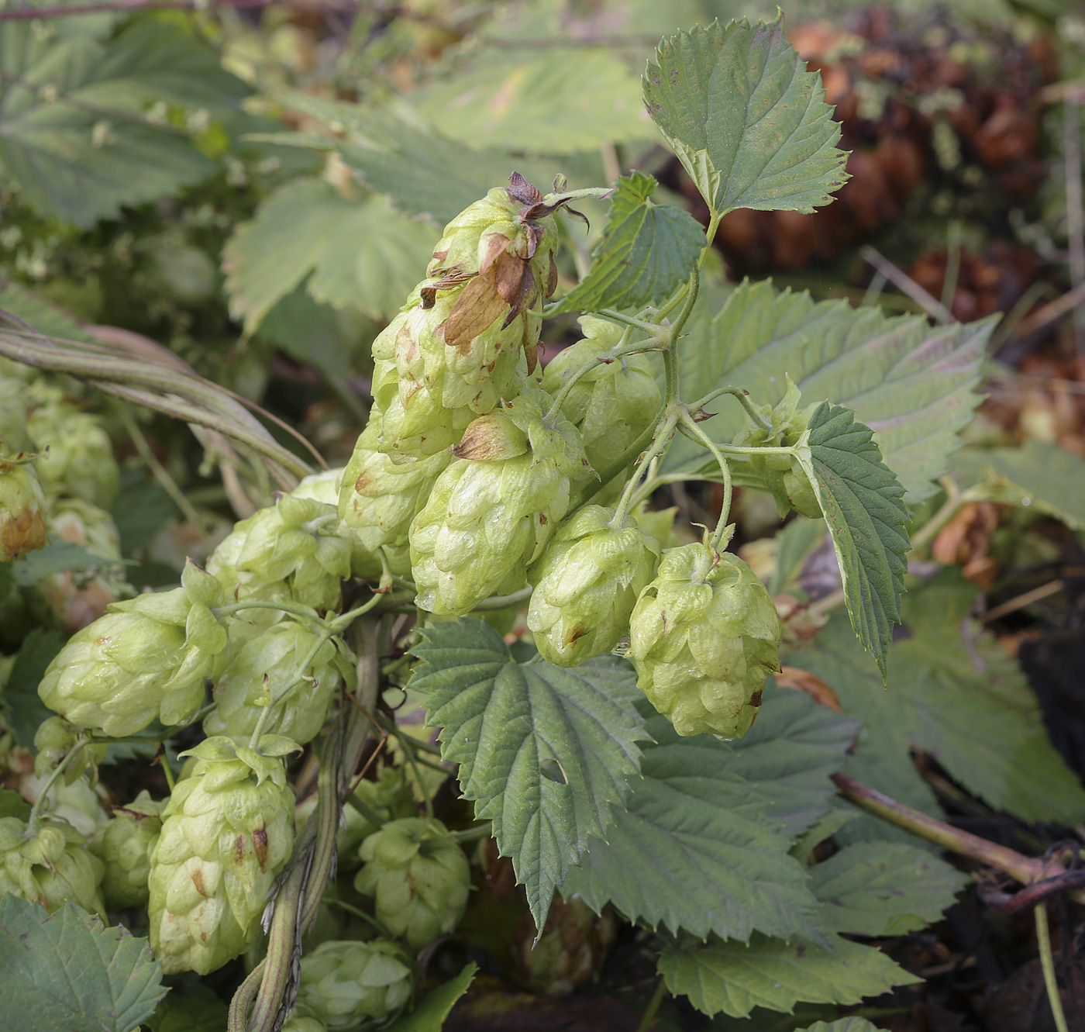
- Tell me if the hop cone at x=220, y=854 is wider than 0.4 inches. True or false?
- True.
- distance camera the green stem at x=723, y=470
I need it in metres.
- Approximately 0.234 metres.
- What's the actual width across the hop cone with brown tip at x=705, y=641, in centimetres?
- Approximately 2.4 centimetres.
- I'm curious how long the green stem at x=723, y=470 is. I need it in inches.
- Approximately 0.9 inches.
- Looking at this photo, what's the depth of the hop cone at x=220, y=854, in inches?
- Approximately 9.5 inches.
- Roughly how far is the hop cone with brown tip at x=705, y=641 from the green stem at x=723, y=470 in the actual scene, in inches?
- Approximately 1.2 inches.
